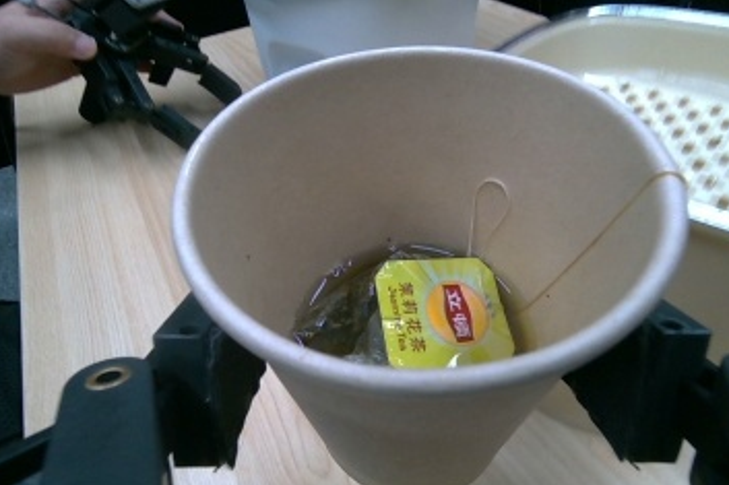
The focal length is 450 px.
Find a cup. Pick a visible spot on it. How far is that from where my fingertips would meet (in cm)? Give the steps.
Where the fingertips would meet: pixel (402, 271), depth ≈ 11.2 cm
Cup: pixel (308, 29), depth ≈ 32.5 cm
Ahead = object depth - fingertip depth = 32.5 - 11.2 = 21.3 cm
Right of the fingertips ≈ -5.1 cm
Down from the fingertips ≈ -16.3 cm
Straight-line distance = √(ahead² + right² + down²) = √(21.3² + (-5.1)² + (-16.3)²) = 27.3 cm
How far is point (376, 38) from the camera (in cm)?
31.5
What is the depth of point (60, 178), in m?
0.37
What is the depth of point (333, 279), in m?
0.14
